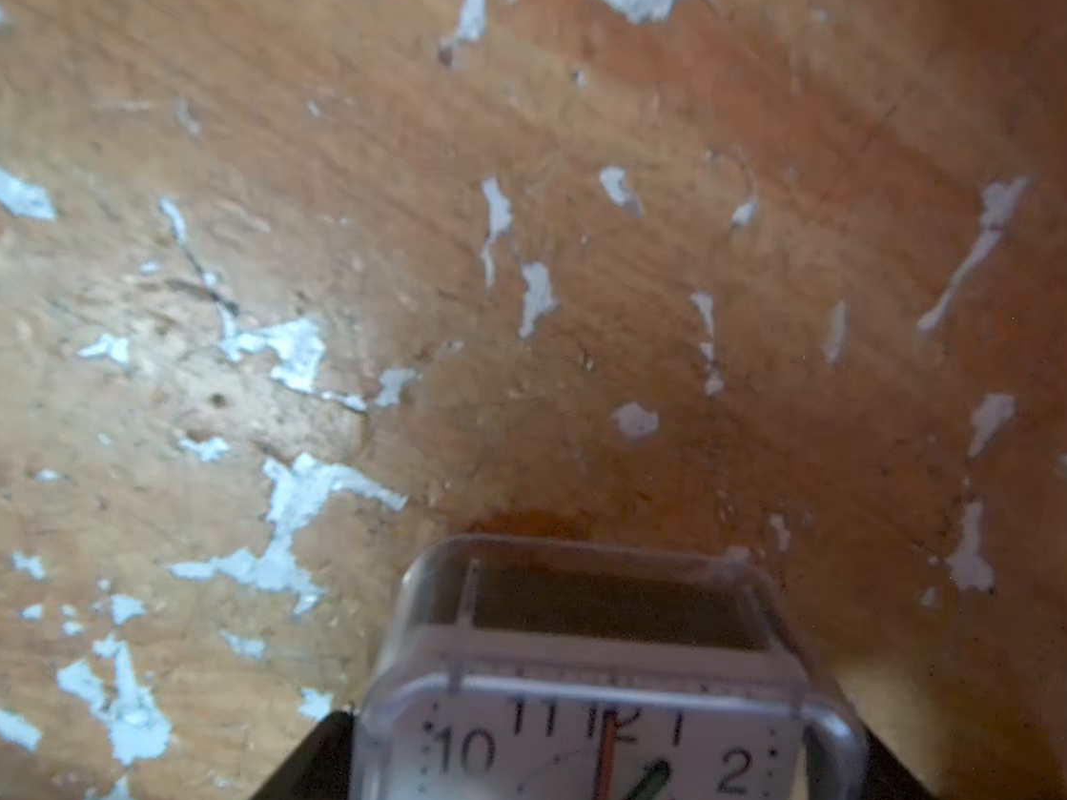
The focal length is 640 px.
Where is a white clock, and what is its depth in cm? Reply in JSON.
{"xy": [609, 748], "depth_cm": 6.9}
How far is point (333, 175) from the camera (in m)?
0.079
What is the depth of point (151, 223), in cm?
8.0
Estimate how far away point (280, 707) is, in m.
0.105
